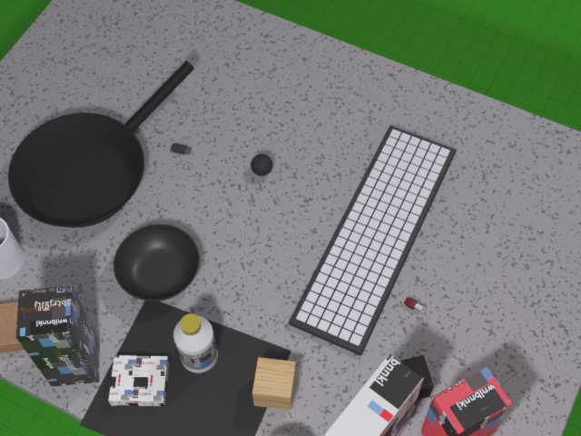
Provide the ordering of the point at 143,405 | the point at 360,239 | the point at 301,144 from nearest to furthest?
the point at 143,405 → the point at 360,239 → the point at 301,144

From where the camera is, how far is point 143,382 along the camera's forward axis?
56.14 inches

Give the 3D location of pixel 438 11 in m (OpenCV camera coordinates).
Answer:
(0.439, -0.611, 2.698)

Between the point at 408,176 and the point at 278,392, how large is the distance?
0.473 meters

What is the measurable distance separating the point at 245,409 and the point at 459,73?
1462 millimetres

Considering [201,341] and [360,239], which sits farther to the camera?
[360,239]

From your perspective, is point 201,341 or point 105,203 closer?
point 201,341

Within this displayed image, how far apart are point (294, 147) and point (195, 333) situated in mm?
459

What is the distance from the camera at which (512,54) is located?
2614 millimetres

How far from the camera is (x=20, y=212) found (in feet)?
5.299

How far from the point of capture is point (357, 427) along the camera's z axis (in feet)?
3.970

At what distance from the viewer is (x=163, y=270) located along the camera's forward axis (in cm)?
154.7

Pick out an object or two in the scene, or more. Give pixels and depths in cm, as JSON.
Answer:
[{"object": "keyboard", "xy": [372, 241], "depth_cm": 155.6}, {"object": "box", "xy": [139, 381], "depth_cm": 142.8}]

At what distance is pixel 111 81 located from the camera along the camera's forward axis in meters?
1.758

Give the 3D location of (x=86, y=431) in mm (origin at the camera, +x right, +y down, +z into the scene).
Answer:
(-466, 488, 2084)

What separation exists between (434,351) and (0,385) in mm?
1147

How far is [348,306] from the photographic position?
1.499 m

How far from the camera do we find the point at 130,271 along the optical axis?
1540 millimetres
